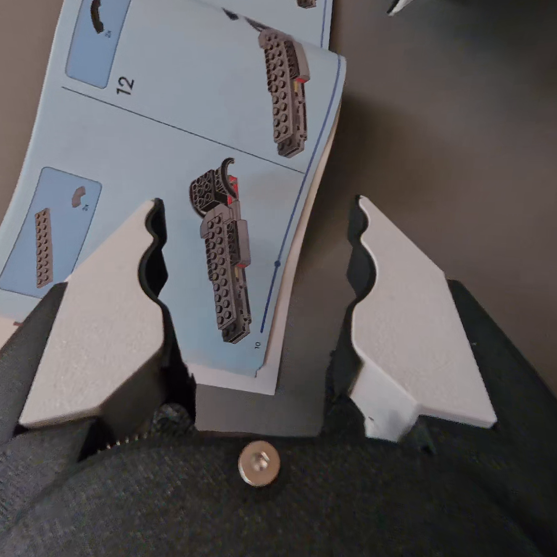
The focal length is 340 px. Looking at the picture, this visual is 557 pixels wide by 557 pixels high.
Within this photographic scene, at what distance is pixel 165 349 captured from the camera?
0.240 feet

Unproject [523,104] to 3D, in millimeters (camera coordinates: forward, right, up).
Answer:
(244, 177, 130)

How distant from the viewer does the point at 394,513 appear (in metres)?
0.051

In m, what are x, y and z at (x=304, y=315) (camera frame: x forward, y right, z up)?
(0.176, 0.012, -0.016)

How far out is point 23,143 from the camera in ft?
0.465

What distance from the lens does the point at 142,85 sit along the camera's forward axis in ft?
0.440

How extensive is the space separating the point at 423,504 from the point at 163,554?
35 mm

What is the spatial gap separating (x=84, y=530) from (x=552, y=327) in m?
0.262

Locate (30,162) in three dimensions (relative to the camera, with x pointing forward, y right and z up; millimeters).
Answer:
(137, -111, 52)

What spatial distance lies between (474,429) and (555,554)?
0.016 meters

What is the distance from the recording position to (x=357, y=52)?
20.4cm

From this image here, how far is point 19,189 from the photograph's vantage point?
137mm

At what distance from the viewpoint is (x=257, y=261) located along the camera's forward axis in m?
0.170

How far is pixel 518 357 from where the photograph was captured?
7.6 cm

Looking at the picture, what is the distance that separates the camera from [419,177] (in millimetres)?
208
